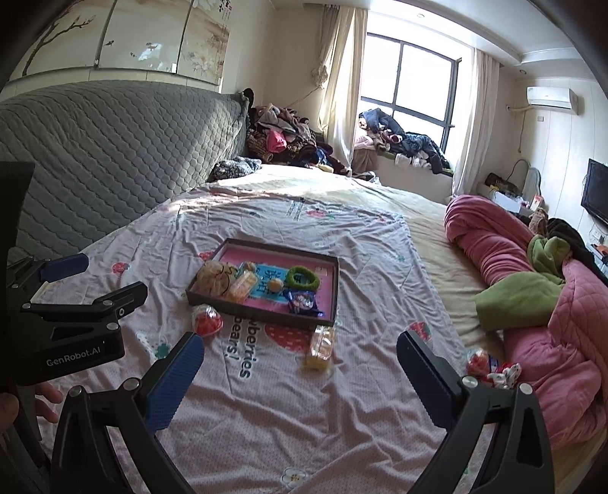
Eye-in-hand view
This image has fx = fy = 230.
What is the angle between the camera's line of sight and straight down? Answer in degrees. 61
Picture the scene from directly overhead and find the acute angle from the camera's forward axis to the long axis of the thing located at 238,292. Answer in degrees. 16
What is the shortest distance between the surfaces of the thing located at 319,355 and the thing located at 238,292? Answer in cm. 15.4
